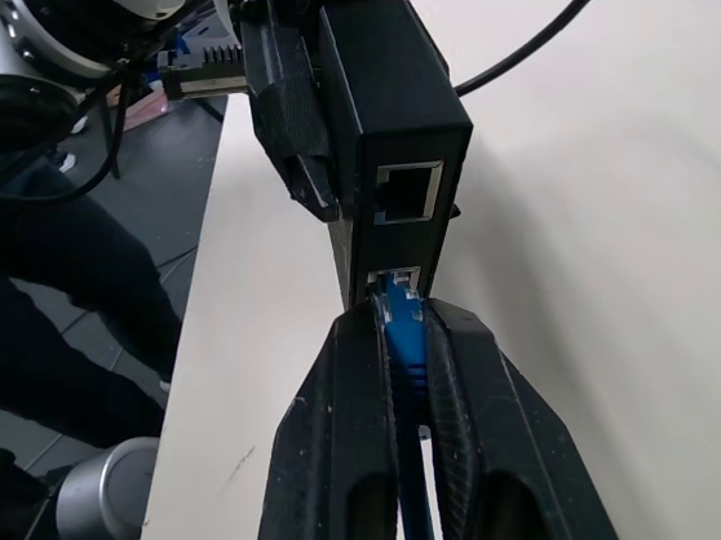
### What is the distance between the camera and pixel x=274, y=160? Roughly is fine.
110 millimetres

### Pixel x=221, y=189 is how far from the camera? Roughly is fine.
333 millimetres

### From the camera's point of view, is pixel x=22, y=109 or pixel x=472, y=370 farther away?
Pixel x=22, y=109

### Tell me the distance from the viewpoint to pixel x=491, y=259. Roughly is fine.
228 millimetres

